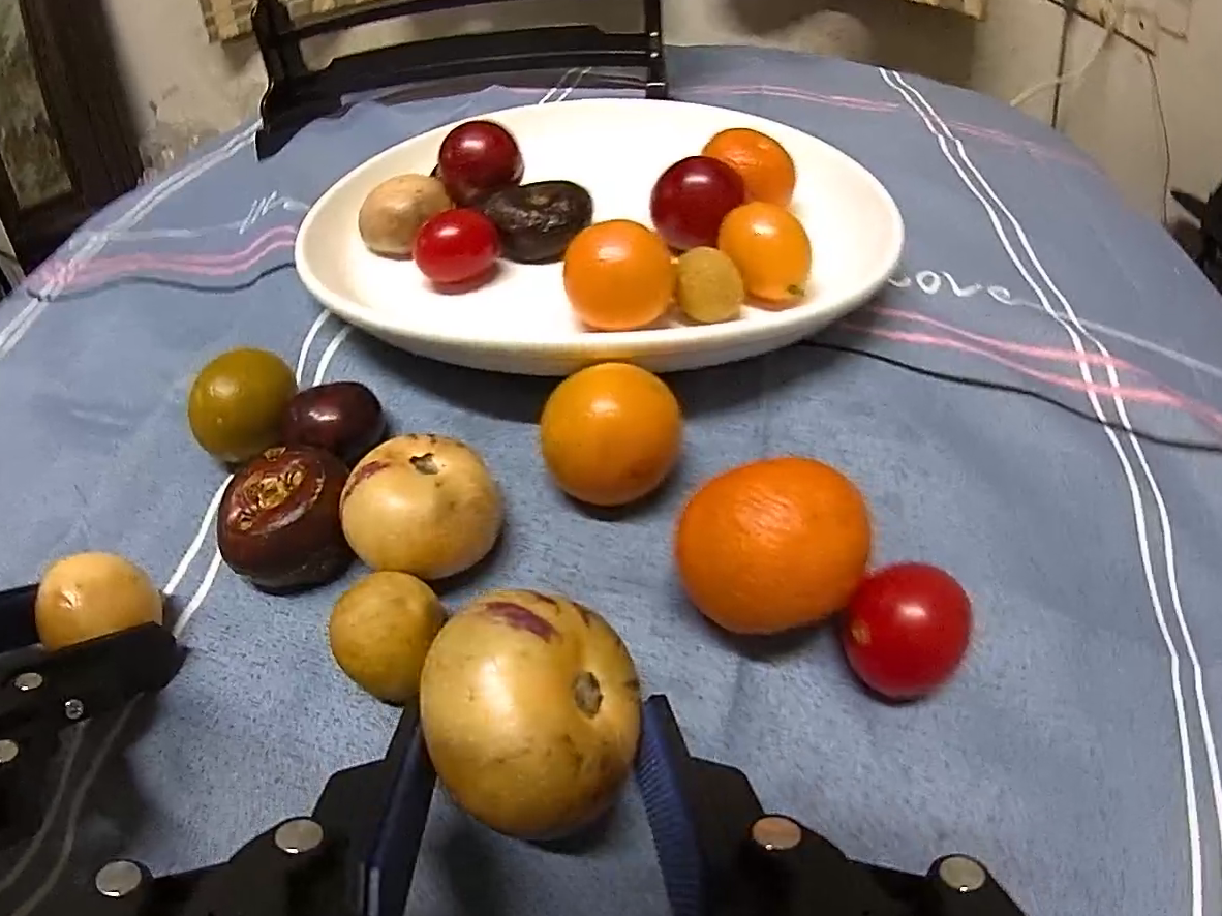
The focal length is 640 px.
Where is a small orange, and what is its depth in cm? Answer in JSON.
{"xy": [775, 535], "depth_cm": 11.9}
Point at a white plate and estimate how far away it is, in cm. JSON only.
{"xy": [569, 147], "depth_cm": 30.3}
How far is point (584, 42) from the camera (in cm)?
40.1
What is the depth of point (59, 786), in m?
0.135
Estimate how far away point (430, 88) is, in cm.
47.1
